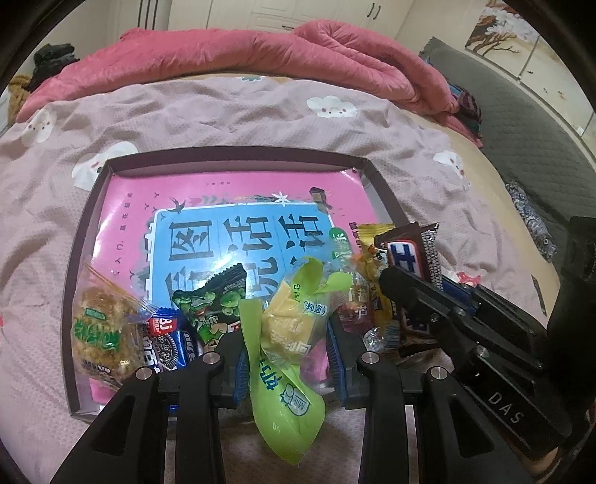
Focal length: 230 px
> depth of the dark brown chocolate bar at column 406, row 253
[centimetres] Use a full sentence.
Measured from the camera, the dark brown chocolate bar at column 406, row 253 is 12.2 cm away.
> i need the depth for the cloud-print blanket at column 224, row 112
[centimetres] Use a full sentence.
From the lens, the cloud-print blanket at column 224, row 112 is about 26.7 cm away.
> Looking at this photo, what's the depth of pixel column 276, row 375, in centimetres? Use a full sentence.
The distance between the lens and pixel column 276, row 375 is 9.8 cm.
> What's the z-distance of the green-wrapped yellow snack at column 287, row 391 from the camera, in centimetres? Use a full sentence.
From the look of it, the green-wrapped yellow snack at column 287, row 391 is 9.3 cm from the camera.
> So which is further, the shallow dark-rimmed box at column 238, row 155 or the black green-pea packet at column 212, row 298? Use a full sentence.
Checking the shallow dark-rimmed box at column 238, row 155 against the black green-pea packet at column 212, row 298, the farther from the camera turns out to be the shallow dark-rimmed box.
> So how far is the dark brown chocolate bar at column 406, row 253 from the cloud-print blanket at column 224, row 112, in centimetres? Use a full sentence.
A straight line from the dark brown chocolate bar at column 406, row 253 to the cloud-print blanket at column 224, row 112 would be 29.6 cm long.
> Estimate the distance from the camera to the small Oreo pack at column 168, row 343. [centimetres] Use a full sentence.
The range from the camera to the small Oreo pack at column 168, row 343 is 11.5 cm.
